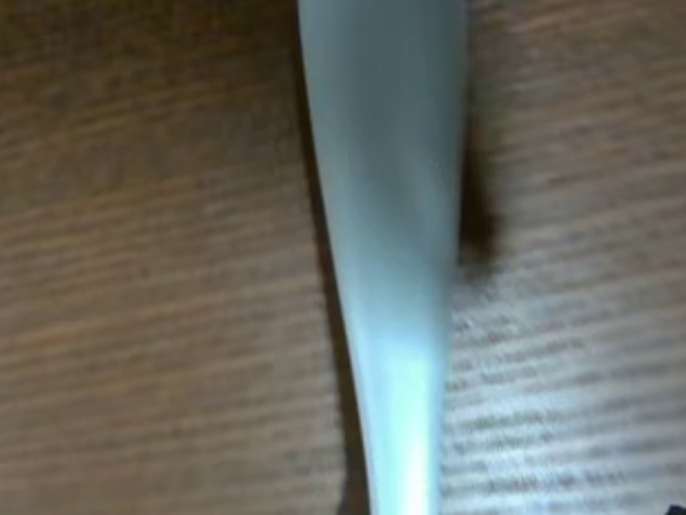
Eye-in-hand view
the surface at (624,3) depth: 110 mm
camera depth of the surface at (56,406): 122 mm
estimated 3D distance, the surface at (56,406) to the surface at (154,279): 31 mm
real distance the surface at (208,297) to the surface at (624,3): 76 mm
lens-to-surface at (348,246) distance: 108 mm
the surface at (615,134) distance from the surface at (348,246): 45 mm
